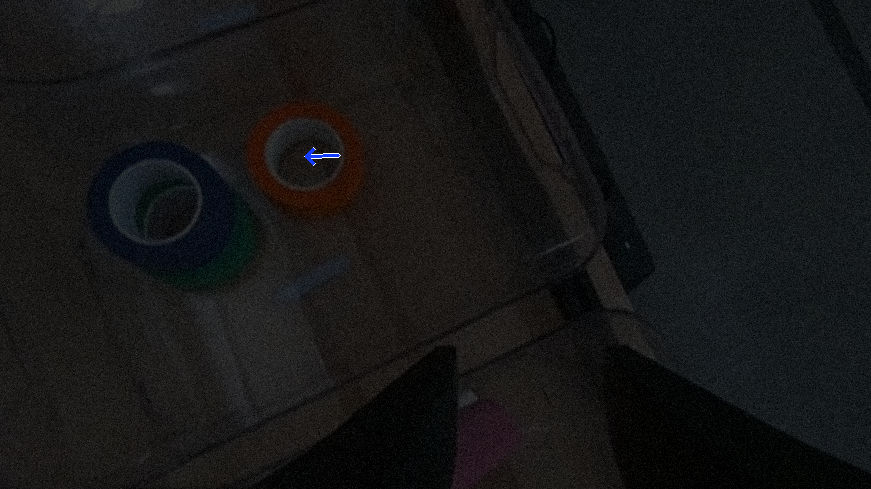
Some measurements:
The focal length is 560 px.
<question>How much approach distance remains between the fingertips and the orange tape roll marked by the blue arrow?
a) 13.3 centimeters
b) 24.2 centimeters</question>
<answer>b) 24.2 centimeters</answer>
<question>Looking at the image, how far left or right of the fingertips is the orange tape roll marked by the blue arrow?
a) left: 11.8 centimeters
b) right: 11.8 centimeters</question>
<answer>a) left: 11.8 centimeters</answer>
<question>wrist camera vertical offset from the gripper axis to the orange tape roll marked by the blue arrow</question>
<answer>up: 0.3 centimeters</answer>
